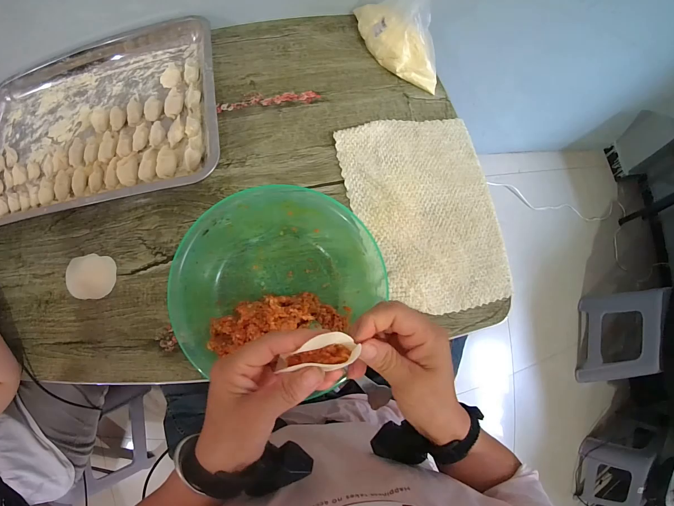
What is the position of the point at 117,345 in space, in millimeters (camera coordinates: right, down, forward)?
(-289, 131, 384)

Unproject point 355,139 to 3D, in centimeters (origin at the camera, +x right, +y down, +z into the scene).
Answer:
(3.1, -16.2, 47.9)

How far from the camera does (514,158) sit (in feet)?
4.760

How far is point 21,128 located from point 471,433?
834 millimetres

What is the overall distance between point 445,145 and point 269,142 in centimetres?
27.2

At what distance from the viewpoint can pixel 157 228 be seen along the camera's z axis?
16.65 inches

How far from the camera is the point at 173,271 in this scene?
1.118 ft

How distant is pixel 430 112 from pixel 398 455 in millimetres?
486

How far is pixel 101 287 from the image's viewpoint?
0.391m

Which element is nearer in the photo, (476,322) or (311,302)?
(311,302)

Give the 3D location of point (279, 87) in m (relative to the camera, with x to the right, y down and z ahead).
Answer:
(-0.081, -0.261, 0.495)

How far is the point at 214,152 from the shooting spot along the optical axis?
40.5cm

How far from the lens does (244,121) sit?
47.3 cm

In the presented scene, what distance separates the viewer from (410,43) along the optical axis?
49.7cm

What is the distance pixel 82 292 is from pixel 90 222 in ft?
0.352

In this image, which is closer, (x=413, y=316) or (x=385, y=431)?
(x=413, y=316)

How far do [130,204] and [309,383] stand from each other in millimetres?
373

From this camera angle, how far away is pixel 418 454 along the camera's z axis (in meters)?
0.287

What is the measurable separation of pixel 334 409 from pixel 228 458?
0.253 m

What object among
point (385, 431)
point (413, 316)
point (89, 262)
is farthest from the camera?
point (89, 262)

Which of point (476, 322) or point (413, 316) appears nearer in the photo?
point (413, 316)

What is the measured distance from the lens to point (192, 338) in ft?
1.125

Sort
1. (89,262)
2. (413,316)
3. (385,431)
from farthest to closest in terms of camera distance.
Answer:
1. (89,262)
2. (385,431)
3. (413,316)
